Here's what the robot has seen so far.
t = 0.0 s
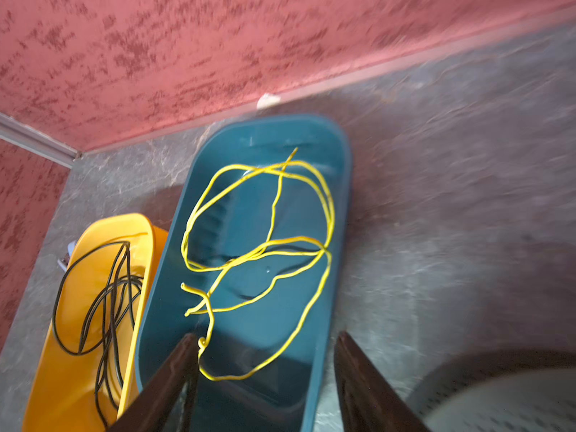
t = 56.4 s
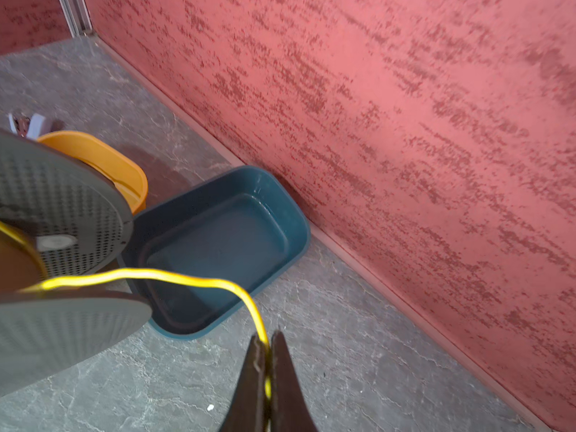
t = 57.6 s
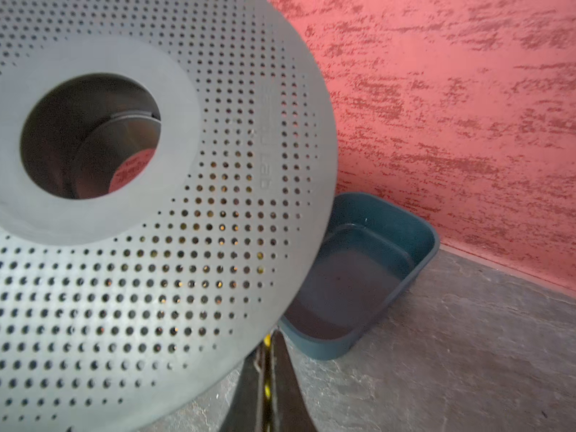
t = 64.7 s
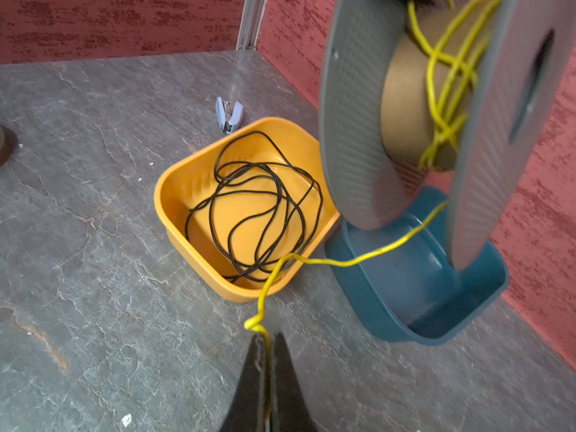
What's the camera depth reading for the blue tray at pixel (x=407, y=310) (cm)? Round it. 35 centimeters
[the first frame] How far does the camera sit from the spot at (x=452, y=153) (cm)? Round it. 22 centimeters
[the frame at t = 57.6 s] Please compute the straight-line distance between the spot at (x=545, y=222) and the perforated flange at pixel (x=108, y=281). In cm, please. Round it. 47 centimeters
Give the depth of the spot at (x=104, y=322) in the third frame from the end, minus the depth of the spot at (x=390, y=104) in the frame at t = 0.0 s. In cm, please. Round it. -14 centimeters
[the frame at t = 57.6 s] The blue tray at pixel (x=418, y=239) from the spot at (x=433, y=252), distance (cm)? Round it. 5 centimeters
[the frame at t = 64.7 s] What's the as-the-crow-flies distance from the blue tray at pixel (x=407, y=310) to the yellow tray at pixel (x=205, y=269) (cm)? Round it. 28 centimeters
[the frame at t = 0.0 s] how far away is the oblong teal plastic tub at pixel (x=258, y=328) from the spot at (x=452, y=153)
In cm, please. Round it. 22 centimeters
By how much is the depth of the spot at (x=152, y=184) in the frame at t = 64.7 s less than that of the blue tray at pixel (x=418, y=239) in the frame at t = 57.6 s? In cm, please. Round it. 7 centimeters
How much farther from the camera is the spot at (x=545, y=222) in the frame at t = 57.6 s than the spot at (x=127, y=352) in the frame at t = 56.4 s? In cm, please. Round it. 7 centimeters
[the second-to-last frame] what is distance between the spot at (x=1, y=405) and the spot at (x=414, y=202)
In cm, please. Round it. 48 centimeters
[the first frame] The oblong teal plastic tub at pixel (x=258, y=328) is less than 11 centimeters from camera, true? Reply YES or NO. NO
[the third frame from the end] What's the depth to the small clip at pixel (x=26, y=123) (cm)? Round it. 33 centimeters
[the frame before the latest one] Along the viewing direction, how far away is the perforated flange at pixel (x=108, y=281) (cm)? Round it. 8 centimeters
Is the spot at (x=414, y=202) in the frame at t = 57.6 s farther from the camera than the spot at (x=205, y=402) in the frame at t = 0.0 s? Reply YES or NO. YES
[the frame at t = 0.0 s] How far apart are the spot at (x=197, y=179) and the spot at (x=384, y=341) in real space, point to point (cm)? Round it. 22 centimeters
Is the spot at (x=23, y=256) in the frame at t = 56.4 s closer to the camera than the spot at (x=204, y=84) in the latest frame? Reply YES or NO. YES
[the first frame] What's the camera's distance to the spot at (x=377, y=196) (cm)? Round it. 23 centimeters
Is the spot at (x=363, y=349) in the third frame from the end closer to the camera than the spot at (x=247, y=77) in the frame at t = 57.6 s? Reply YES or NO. NO
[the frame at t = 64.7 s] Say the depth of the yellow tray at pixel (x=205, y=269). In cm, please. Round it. 21 centimeters
